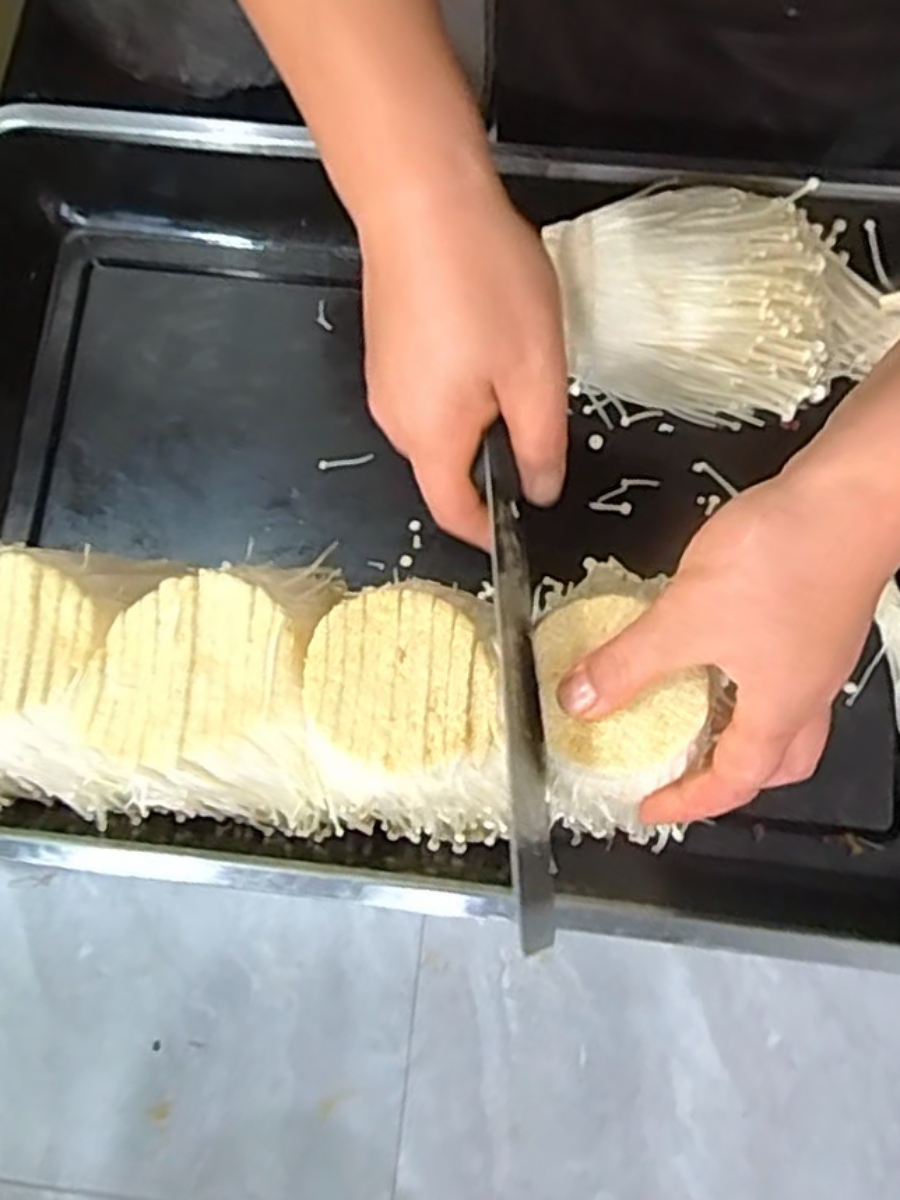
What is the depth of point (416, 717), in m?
0.350
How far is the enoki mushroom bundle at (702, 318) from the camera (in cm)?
46.4
